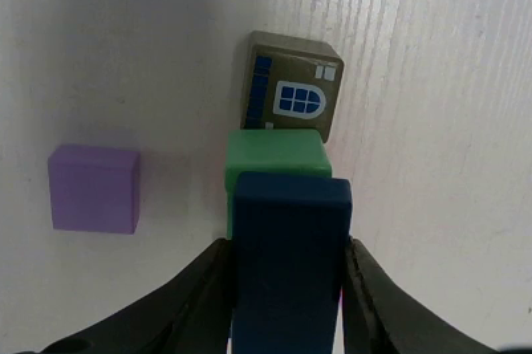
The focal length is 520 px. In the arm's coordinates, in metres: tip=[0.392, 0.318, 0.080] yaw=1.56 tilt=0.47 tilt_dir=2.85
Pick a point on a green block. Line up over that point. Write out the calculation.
Green block: at (255, 150)
Going straight down, the gripper lands at: (288, 248)
Offset right in the picture ≈ -0.008 m
Offset up in the picture ≈ 0.024 m
Picture right, in the arm's axes = (cos(yaw), sin(yaw)) = (cos(1.56), sin(1.56)) = (0.011, 1.000)
Picture up, in the arm's axes = (-sin(yaw), cos(yaw)) = (-1.000, 0.011)
Move = offset right × picture right + offset up × picture up = -0.008 × (0.011, 1.000) + 0.024 × (-1.000, 0.011) = (-0.024, -0.008) m
Target = tip + move = (0.392, 0.318) + (-0.024, -0.008) = (0.368, 0.310) m
Length of the move = √((-0.024)² + (-0.008)²) = 0.025 m
Lined up already (within 0.02 m)? 0.025 ≥ 0.02, so no
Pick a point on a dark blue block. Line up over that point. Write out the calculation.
Dark blue block: at (291, 219)
Going straight down, the gripper lands at: (288, 248)
Offset right in the picture ≈ 0.000 m
Offset up in the picture ≈ 0.015 m
Picture right, in the arm's axes = (cos(yaw), sin(yaw)) = (cos(1.56), sin(1.56)) = (0.011, 1.000)
Picture up, in the arm's axes = (-sin(yaw), cos(yaw)) = (-1.000, 0.011)
Move = offset right × picture right + offset up × picture up = 0.000 × (0.011, 1.000) + 0.015 × (-1.000, 0.011) = (-0.015, 0.000) m
Target = tip + move = (0.392, 0.318) + (-0.015, 0.000) = (0.377, 0.318) m
Length of the move = √((-0.015)² + 0.000²) = 0.015 m
Lined up already (within 0.02 m)? 0.015 < 0.02, so yes
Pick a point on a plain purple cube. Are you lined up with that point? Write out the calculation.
Plain purple cube: at (93, 182)
Going straight down, the gripper lands at: (288, 248)
Offset right in the picture ≈ -0.066 m
Offset up in the picture ≈ 0.001 m
Picture right, in the arm's axes = (cos(yaw), sin(yaw)) = (cos(1.56), sin(1.56)) = (0.011, 1.000)
Picture up, in the arm's axes = (-sin(yaw), cos(yaw)) = (-1.000, 0.011)
Move = offset right × picture right + offset up × picture up = -0.066 × (0.011, 1.000) + 0.001 × (-1.000, 0.011) = (-0.002, -0.066) m
Target = tip + move = (0.392, 0.318) + (-0.002, -0.066) = (0.390, 0.252) m
Length of the move = √((-0.002)² + (-0.066)²) = 0.066 m
Lined up (within 0.02 m)? 0.066 ≥ 0.02, so no
